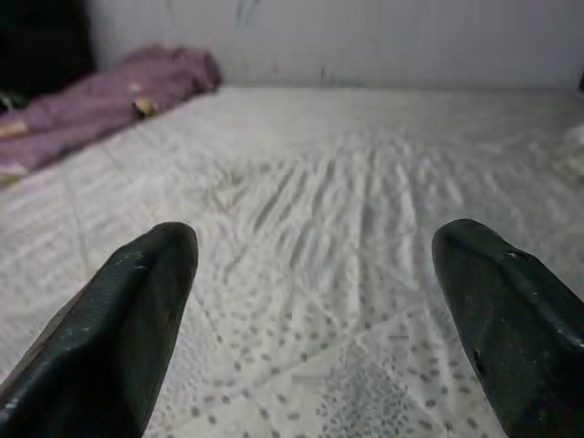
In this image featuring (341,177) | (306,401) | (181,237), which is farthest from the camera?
(341,177)

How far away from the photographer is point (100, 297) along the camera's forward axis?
63mm

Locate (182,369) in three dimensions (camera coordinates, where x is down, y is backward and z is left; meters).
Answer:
(0.123, -0.304, 0.092)

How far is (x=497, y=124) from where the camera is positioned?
35.24 inches

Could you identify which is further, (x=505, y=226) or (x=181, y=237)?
(x=505, y=226)

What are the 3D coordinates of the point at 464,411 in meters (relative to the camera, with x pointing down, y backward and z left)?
(0.137, -0.264, -0.121)

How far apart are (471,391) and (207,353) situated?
0.692ft

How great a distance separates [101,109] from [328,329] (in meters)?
0.955

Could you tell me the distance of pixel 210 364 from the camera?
306 millimetres

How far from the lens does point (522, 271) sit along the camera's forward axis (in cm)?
6.9

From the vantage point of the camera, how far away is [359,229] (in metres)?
0.487

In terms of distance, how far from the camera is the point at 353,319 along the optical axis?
0.346m

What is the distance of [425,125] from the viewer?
901mm

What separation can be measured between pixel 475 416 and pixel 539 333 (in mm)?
249

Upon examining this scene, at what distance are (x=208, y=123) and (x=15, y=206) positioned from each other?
0.497 metres

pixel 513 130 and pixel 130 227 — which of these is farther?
pixel 513 130

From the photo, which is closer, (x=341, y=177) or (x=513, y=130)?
(x=341, y=177)

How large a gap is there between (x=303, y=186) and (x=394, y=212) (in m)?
0.158

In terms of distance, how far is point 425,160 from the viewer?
700 millimetres

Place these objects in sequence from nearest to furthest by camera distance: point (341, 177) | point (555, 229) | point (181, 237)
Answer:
point (181, 237)
point (555, 229)
point (341, 177)

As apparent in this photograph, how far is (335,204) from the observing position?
54.8 cm

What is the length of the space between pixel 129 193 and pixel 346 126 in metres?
0.531

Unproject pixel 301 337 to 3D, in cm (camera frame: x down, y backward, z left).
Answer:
(10.5, -32.9, -0.6)
